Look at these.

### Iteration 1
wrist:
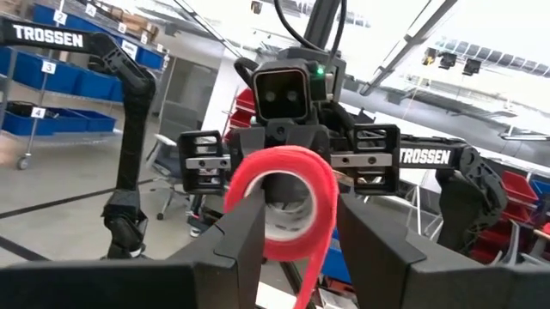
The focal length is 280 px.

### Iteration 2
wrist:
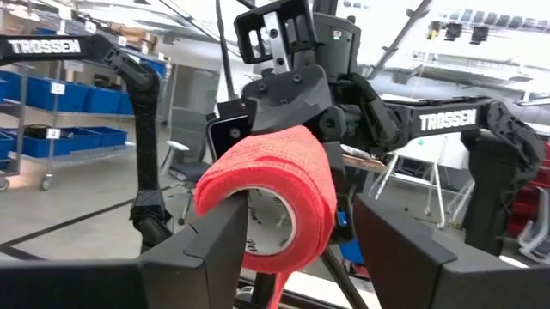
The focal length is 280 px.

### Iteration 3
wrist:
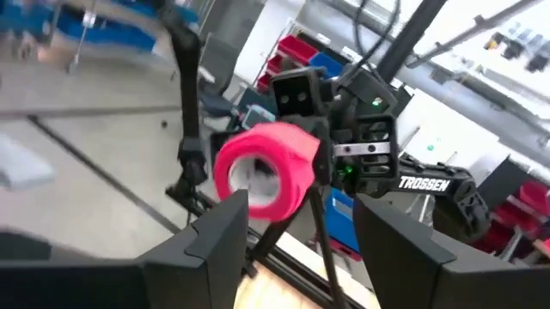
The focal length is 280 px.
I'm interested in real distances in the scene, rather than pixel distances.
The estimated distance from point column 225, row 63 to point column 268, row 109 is 0.91 meters.
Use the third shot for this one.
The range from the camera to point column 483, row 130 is 4.01 meters.
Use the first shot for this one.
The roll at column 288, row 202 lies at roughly 0.12 meters from the camera.
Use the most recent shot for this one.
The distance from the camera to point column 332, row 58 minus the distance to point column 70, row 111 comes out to 1.65 meters.
